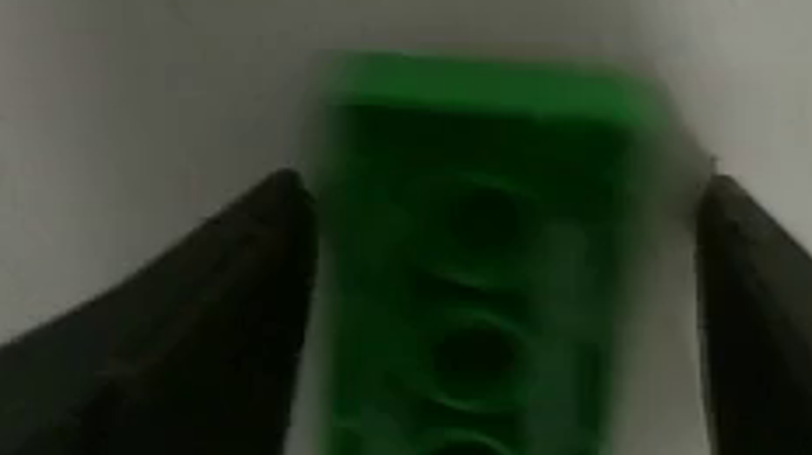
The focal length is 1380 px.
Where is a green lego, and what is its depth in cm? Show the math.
Location: (481, 183)
Opposite edges: (329, 316), (619, 334)
Apparent size = sqrt((619 - 329)^2 + (334 - 316)^2) = 291 px
Physical size ≈ 3.0 cm
Distance = focal length * physical size / apparent size = 1380 * 3.0 / 291 = 14.2 cm
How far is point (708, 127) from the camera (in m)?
0.147
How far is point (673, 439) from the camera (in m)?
0.164
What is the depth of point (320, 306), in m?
0.149
